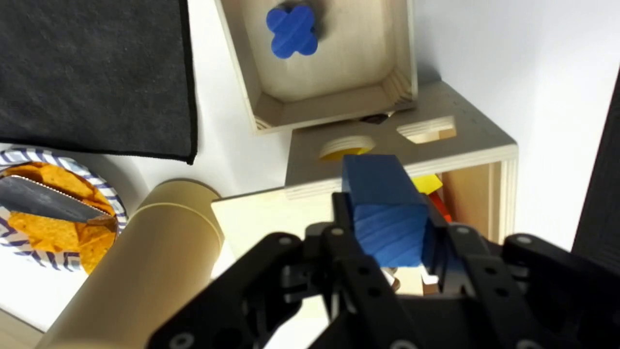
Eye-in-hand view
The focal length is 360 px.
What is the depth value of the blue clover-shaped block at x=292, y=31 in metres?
0.264 meters

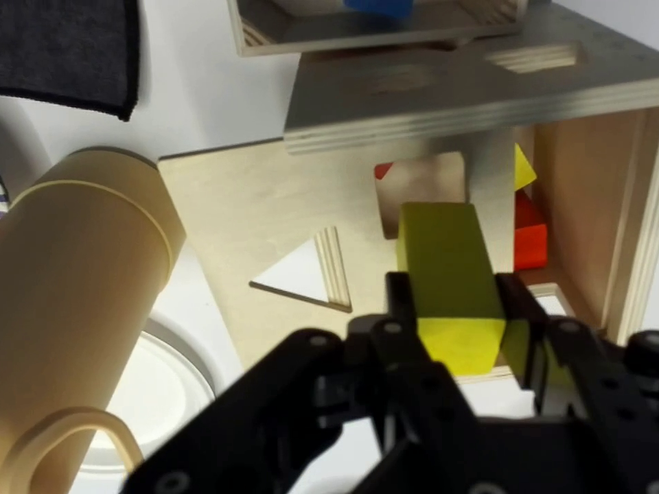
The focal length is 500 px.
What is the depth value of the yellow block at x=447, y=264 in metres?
0.166 meters

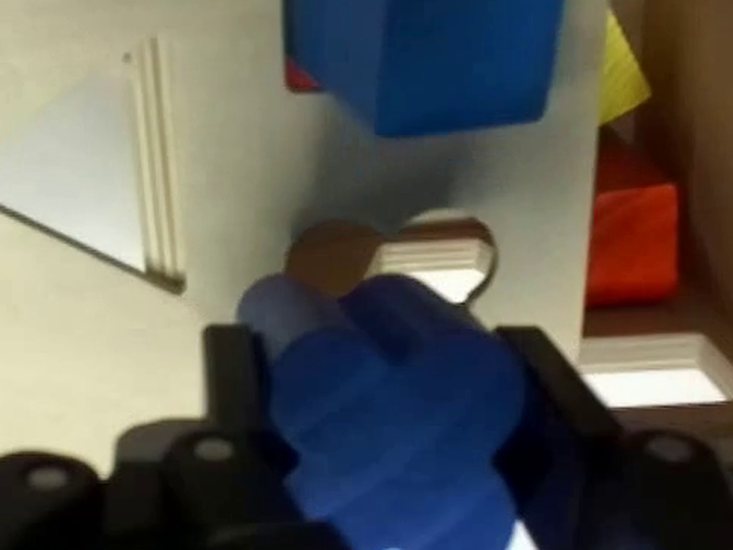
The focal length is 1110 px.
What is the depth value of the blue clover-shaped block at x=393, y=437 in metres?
0.140 meters

